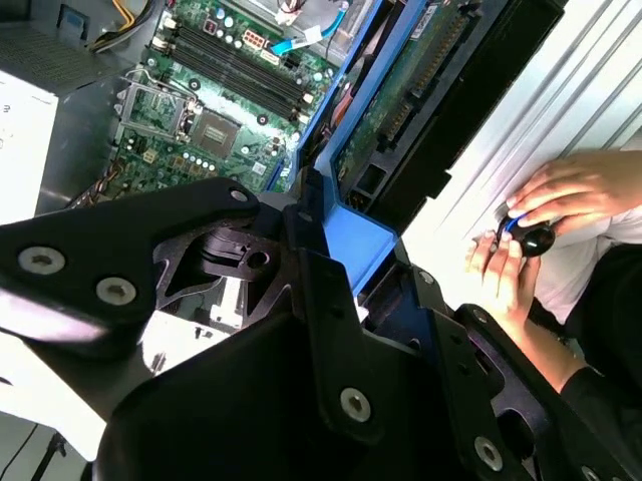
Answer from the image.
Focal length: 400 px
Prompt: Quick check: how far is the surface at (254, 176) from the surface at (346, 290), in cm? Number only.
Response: 37.1

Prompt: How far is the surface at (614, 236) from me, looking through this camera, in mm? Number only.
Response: 796

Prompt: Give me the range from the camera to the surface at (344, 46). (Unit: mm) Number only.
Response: 384

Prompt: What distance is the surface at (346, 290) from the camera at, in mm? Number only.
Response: 91

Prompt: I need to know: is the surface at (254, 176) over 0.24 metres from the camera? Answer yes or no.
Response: Yes.

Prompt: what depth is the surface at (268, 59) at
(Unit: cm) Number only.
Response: 37.9

